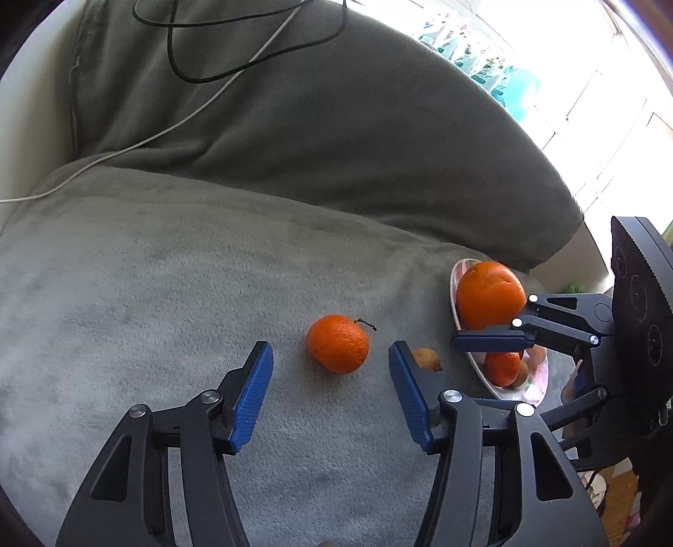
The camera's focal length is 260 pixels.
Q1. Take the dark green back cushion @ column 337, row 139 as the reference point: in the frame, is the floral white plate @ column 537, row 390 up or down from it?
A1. down

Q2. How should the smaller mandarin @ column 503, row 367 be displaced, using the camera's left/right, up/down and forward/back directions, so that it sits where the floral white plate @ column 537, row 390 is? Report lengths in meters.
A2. 0.068 right, 0.040 down, 0.010 forward

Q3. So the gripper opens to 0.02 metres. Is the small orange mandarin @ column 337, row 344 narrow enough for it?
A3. no

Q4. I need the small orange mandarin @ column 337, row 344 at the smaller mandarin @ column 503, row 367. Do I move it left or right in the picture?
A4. right

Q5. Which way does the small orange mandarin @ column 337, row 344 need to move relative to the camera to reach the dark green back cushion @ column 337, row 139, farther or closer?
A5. farther

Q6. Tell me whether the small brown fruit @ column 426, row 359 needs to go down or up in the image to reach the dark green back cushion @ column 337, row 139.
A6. up

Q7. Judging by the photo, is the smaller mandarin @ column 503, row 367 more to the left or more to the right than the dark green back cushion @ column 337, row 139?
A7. right

